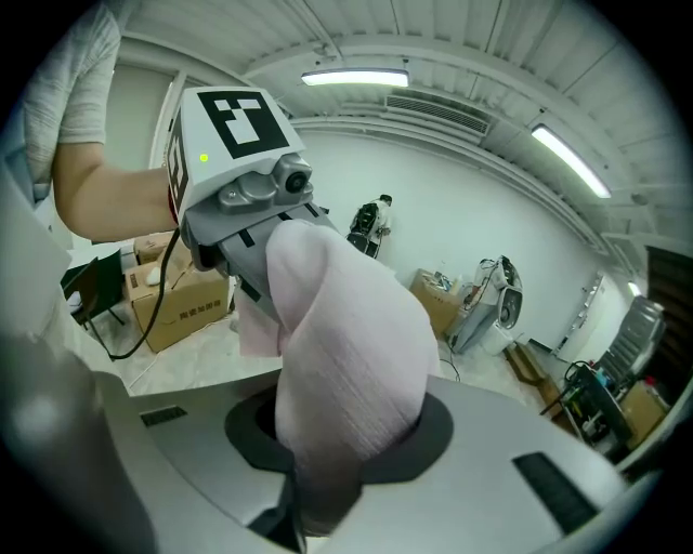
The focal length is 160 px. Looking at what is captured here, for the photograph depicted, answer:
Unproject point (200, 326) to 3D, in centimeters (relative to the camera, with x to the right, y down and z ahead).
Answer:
(-118.7, 38.2, 110.3)

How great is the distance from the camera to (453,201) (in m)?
2.125

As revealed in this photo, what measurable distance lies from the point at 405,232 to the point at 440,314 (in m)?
1.423

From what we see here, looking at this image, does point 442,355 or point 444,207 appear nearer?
point 442,355

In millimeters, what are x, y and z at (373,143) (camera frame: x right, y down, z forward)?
(546, -2367, 2281)

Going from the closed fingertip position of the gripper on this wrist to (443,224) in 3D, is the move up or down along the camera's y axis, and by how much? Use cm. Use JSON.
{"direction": "up", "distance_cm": 96.0}

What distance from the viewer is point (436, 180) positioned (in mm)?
2120

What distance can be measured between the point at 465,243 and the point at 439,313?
1.296 metres

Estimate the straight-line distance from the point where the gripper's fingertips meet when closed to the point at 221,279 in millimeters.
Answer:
1412

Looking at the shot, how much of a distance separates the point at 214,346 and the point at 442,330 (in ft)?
8.289

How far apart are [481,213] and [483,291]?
139.1 cm

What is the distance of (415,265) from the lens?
8.683 feet

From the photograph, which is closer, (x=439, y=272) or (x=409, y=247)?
(x=439, y=272)

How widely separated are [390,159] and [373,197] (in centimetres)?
71.4

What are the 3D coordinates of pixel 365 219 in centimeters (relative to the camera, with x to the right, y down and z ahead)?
(30.7, -78.9, 198.3)

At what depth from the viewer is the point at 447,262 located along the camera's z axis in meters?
2.420

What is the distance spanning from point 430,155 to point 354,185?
4.487ft

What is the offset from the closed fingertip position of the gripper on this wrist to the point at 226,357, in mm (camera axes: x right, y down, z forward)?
(-849, 521, 903)

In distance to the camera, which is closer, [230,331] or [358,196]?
[230,331]

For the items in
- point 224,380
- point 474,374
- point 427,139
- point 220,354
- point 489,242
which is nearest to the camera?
point 224,380

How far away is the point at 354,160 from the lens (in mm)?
2483

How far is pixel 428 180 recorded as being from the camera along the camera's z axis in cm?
217.1

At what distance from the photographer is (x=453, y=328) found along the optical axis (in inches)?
75.58

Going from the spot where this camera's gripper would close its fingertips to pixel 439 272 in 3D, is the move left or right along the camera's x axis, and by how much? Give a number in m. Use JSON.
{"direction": "right", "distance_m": 1.340}

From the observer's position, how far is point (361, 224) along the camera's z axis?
2.029 meters

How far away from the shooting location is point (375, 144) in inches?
89.66

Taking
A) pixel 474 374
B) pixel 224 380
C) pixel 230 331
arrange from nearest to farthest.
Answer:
pixel 224 380 < pixel 230 331 < pixel 474 374
